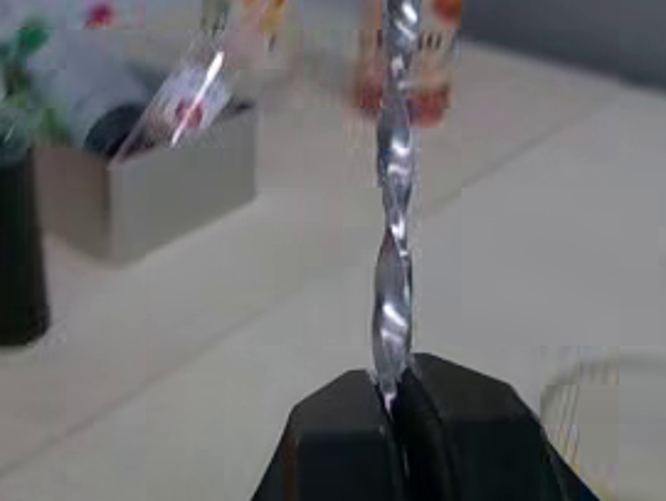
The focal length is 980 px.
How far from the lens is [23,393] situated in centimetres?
38.5

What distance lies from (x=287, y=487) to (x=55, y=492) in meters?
0.291

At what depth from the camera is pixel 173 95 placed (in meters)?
0.482

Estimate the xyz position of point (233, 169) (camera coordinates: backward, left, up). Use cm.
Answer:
(-51.3, 5.3, 4.2)

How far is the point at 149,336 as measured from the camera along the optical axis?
42.3 cm

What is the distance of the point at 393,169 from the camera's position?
0.112 meters

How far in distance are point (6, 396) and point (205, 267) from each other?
125 millimetres

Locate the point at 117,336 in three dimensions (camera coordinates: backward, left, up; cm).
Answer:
(-42.1, 9.4, -3.8)

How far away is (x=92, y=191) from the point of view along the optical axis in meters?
0.455

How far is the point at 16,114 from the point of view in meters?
0.379

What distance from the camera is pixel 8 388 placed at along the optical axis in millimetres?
387

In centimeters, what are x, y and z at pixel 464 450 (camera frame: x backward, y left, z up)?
(-7.2, -1.0, -1.5)

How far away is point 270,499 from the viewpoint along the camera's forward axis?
7.2 centimetres

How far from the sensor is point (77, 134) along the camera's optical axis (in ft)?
1.672
